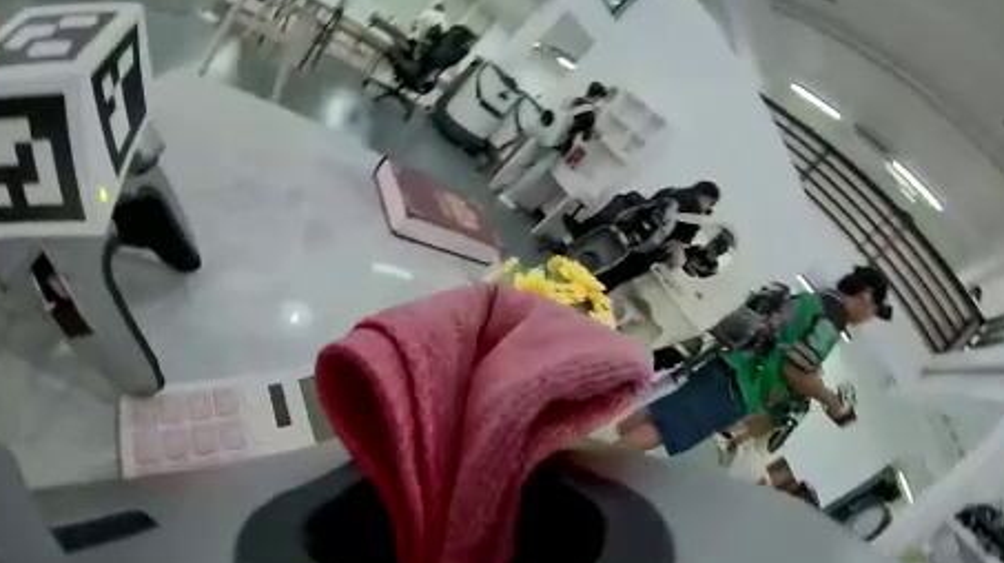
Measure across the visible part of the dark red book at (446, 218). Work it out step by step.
Actual size ≈ 21.9 cm
Edge pixels: (380, 192), (498, 239)
Size in pixels = √((498 − 380)² + (239 − 192)²) = 127 px
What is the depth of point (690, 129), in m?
2.955
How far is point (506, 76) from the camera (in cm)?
359.3
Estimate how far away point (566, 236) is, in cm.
368.3
